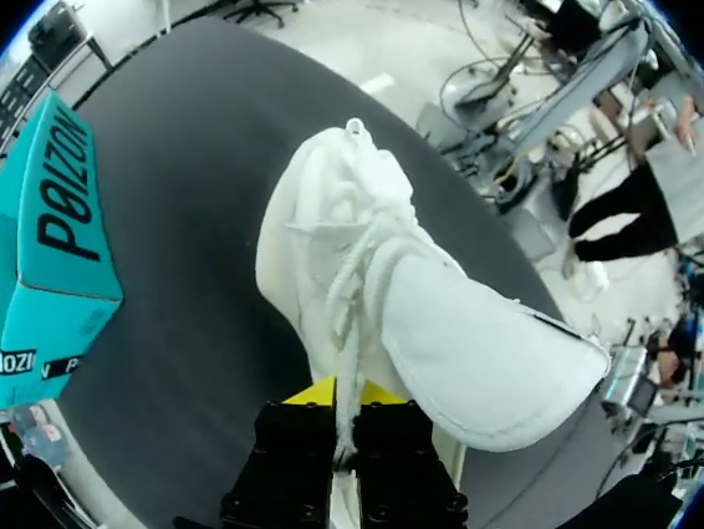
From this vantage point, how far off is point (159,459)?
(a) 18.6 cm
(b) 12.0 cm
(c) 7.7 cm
(a) 18.6 cm
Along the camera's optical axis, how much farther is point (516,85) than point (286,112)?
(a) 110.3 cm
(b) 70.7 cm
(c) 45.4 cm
(a) 110.3 cm
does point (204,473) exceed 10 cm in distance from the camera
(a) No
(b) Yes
(b) Yes
